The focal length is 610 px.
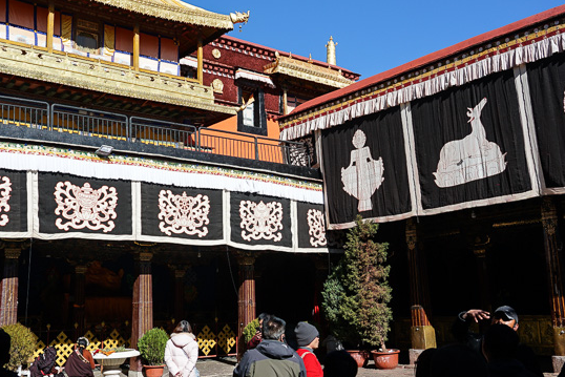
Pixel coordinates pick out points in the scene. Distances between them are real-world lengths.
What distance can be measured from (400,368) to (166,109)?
35.8ft

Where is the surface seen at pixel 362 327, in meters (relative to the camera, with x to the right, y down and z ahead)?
(2.18, 3.78, 17.25)

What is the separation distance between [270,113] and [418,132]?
1147 centimetres

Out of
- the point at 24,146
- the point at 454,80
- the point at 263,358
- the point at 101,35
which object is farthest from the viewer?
the point at 101,35

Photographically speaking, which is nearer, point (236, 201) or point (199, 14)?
point (236, 201)

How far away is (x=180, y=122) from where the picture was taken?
21.2 meters

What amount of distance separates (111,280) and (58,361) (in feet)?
10.6

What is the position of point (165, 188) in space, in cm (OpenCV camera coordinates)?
(-312, 0, 1610)

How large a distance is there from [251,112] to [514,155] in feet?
47.0

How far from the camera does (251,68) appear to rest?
92.1 feet

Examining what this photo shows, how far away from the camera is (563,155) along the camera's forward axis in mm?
14517

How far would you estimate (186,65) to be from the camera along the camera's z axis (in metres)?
25.2

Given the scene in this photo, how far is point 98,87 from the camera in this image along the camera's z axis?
721 inches

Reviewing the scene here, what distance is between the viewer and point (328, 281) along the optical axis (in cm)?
1844

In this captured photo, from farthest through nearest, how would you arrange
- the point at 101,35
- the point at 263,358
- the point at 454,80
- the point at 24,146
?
the point at 101,35, the point at 454,80, the point at 24,146, the point at 263,358

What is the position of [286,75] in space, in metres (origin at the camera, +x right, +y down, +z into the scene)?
(0.16, -5.21, 27.73)

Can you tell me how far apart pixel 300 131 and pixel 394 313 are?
706 cm

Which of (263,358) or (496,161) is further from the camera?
(496,161)

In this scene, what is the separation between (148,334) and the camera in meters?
15.4

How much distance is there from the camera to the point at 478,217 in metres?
18.5

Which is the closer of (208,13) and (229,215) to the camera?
(229,215)

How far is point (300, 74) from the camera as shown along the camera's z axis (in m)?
28.1

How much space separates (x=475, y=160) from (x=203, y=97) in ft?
30.9
